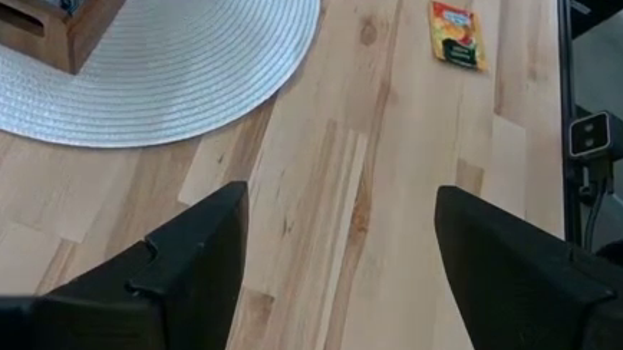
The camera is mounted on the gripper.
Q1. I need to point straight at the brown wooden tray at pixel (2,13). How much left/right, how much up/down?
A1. Left by 20.2 cm; up by 2.4 cm.

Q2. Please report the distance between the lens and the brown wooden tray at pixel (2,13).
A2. Around 28.6 cm.

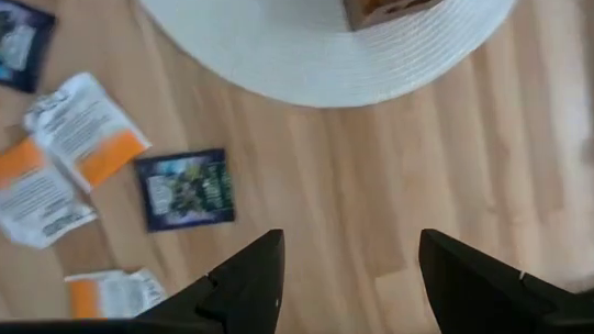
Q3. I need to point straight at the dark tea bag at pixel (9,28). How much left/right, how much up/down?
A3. Left by 25.1 cm; up by 7.1 cm.

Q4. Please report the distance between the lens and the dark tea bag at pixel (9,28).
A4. Around 26.7 cm.

